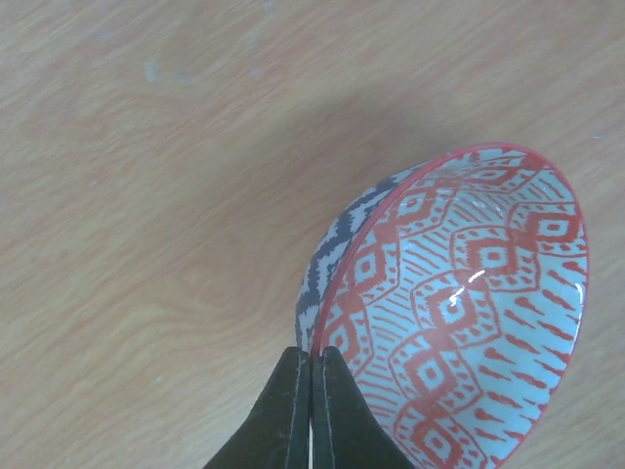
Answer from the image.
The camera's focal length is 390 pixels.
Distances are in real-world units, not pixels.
Q: How far from the spot at pixel (489, 388) is the spot at pixel (55, 300)?
A: approx. 20.0 cm
Q: Going by depth from the camera, is the spot at pixel (489, 388) the nearer one relative to the spot at pixel (503, 79)?
A: yes
Q: Tell me the distance from the viewpoint to the spot at pixel (354, 117).
A: approx. 18.5 cm
